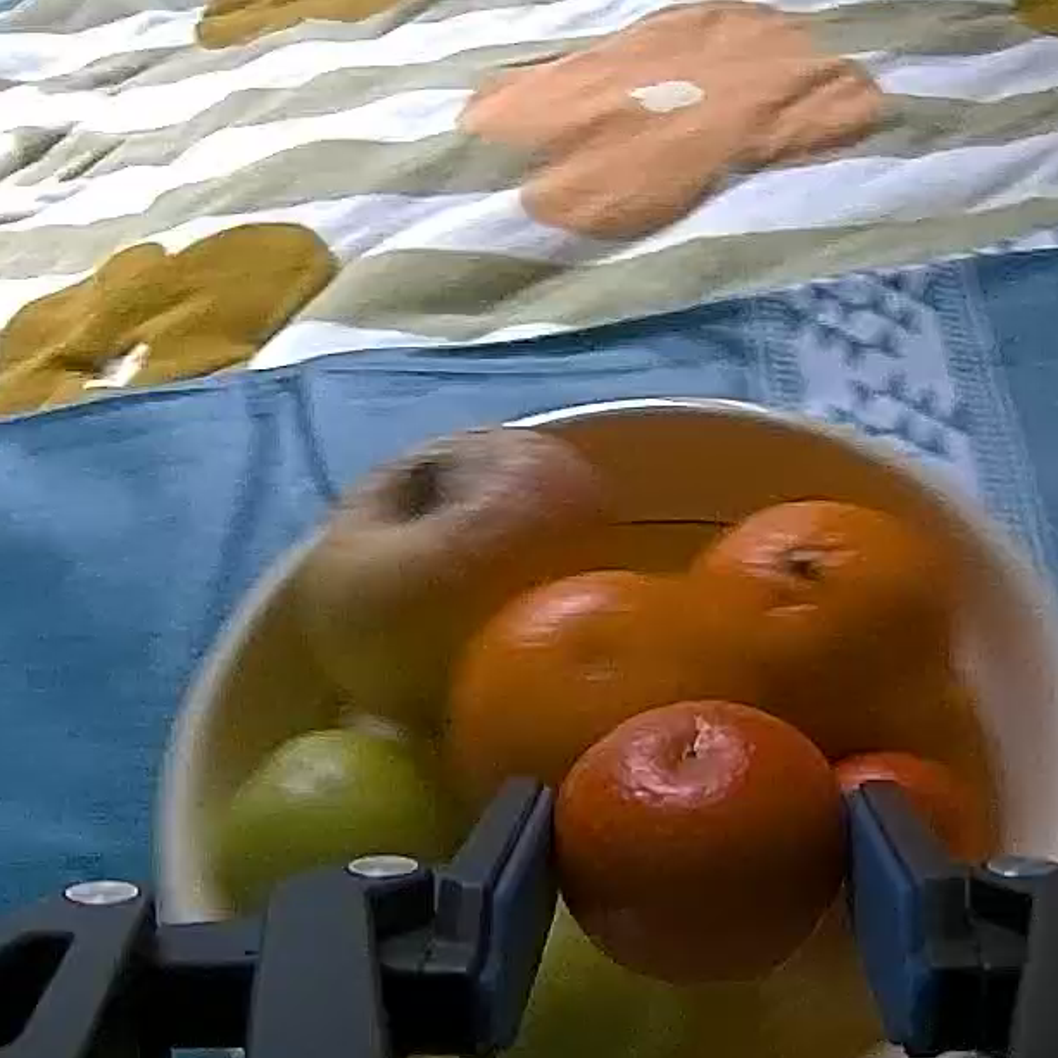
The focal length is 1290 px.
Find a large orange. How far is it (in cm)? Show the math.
Location: (696, 818)
Edge pixels: (700, 699), (700, 982)
Span in pixels = 982 - 699 = 283 px
True span: about 3.1 cm
Distance from the camera = focal length * true span / span in pixels = 1290 * 3.1 / 283 = 14.1 cm
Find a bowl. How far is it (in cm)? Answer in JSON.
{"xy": [696, 468], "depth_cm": 33.2}
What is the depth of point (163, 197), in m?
0.90
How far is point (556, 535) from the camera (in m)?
0.27
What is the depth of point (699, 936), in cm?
12.8
